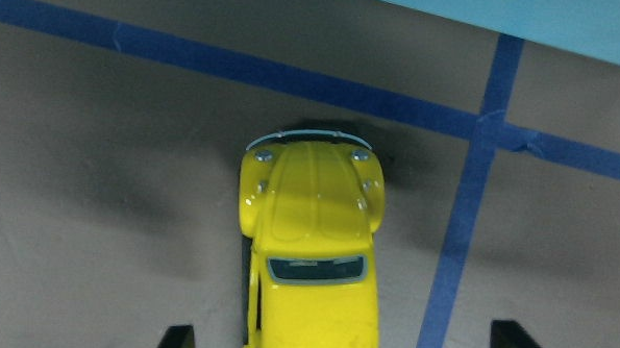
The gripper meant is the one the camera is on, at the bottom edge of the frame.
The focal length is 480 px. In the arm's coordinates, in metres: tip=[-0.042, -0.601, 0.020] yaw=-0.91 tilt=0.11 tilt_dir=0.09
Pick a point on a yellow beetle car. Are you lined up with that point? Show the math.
Yellow beetle car: pixel (312, 295)
Where the gripper would land: (340, 336)
Gap right in the image ≈ -0.009 m
Gap up in the image ≈ 0.019 m
Image right, in the arm's axes = (cos(yaw), sin(yaw)) = (cos(-0.91), sin(-0.91)) = (0.614, -0.790)
Image up, in the arm's axes = (-sin(yaw), cos(yaw)) = (0.790, 0.614)
Move = gap right * image right + gap up * image up = -0.009 * (0.614, -0.790) + 0.019 * (0.790, 0.614) = (0.009, 0.019) m
New position = tip + move = (-0.042, -0.601) + (0.009, 0.019) = (-0.033, -0.582) m
Distance to move = sqrt(0.009^2 + 0.019^2) = 0.021 m
Lined up (within 0.02 m)? 0.021 >= 0.02, so no
